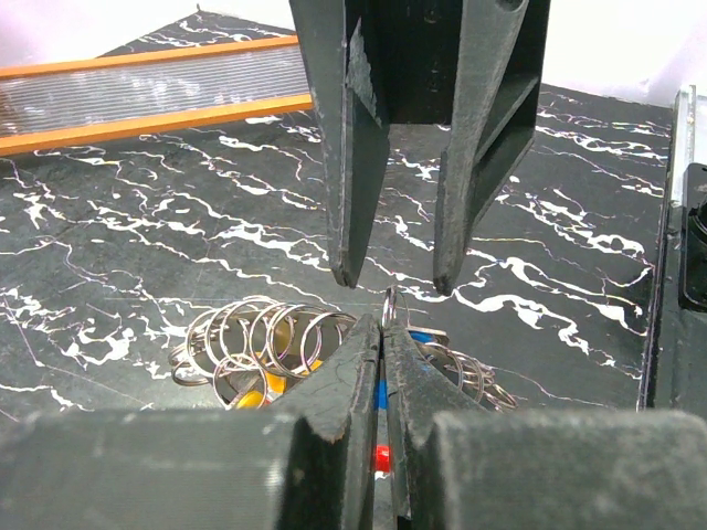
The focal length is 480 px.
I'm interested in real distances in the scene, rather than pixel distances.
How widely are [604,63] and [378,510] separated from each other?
60.3 cm

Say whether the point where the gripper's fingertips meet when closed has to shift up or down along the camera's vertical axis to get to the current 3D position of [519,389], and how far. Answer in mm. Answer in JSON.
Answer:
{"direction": "down", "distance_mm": 58}

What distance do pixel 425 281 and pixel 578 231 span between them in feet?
0.480

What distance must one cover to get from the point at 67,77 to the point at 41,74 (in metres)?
0.031

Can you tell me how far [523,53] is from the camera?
5.92 inches

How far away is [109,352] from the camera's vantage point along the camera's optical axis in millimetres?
321

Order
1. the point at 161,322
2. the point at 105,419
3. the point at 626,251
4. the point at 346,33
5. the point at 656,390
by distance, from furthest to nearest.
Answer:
the point at 626,251, the point at 161,322, the point at 656,390, the point at 346,33, the point at 105,419

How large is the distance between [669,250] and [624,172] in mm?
110

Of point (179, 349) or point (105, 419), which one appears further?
point (179, 349)

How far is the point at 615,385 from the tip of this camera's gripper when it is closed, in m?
0.219

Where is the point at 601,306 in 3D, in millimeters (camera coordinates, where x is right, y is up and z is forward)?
(181, -30, 334)

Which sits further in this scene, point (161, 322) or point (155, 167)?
point (155, 167)

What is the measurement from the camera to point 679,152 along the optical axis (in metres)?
0.469

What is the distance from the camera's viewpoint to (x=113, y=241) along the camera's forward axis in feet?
1.302

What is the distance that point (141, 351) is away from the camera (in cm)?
32.1

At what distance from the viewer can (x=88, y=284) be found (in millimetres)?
364

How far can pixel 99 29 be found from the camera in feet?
2.181

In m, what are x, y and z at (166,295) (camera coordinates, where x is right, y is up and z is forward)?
(-0.134, -0.022, 0.355)

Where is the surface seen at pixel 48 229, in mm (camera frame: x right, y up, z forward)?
(-250, 29, 409)

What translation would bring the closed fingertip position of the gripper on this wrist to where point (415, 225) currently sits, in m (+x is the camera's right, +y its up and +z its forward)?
(0.044, 0.052, 0.252)

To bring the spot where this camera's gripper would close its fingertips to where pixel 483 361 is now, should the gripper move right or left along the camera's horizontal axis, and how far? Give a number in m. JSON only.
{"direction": "right", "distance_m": 0.076}

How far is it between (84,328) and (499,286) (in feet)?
0.962

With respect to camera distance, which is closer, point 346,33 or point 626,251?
point 346,33

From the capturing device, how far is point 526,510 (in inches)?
1.12

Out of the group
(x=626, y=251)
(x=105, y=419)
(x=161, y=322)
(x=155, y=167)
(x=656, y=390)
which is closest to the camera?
(x=105, y=419)

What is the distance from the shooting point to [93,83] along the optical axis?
0.563 m

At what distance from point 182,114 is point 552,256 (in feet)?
1.253
